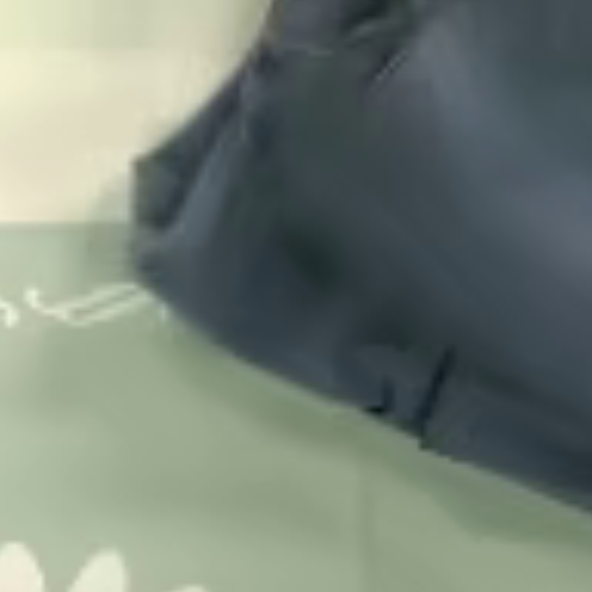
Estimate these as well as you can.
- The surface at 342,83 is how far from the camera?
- approximately 34.7 centimeters
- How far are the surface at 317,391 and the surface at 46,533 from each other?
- approximately 7.3 centimeters
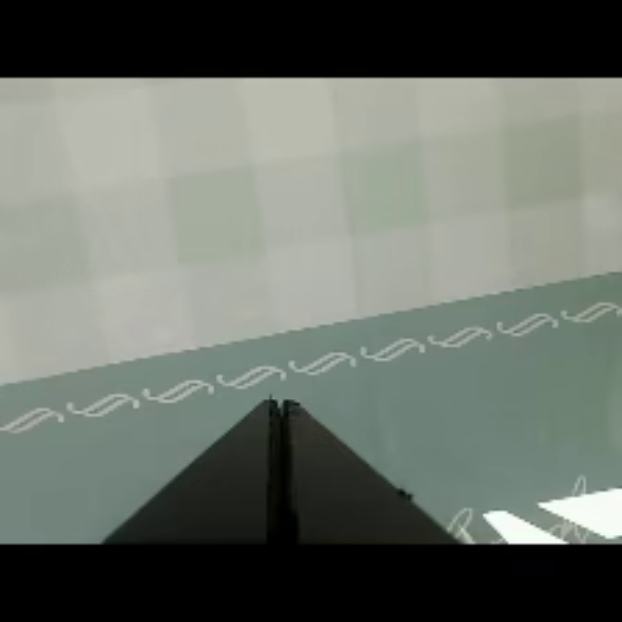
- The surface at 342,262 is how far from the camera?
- approximately 31.7 centimeters
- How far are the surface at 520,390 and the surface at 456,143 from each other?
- approximately 12.9 centimeters
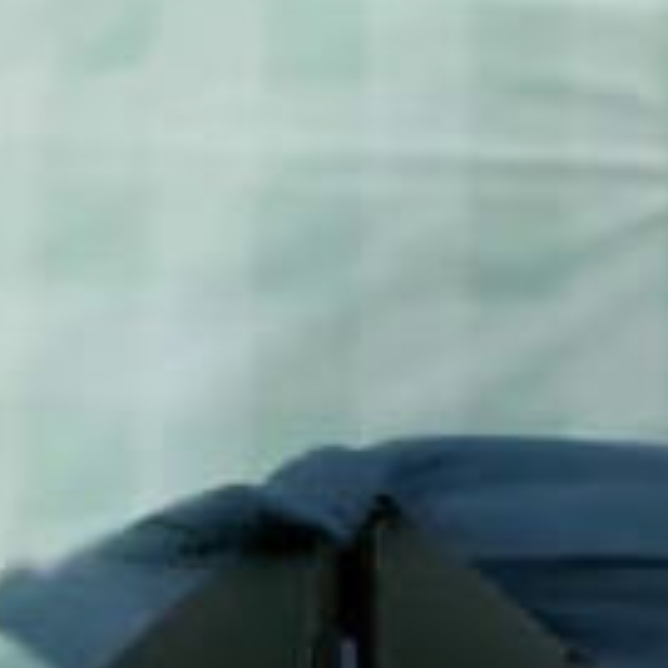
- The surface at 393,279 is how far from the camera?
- approximately 43.6 centimeters
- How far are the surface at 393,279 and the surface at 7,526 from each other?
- approximately 16.1 centimeters
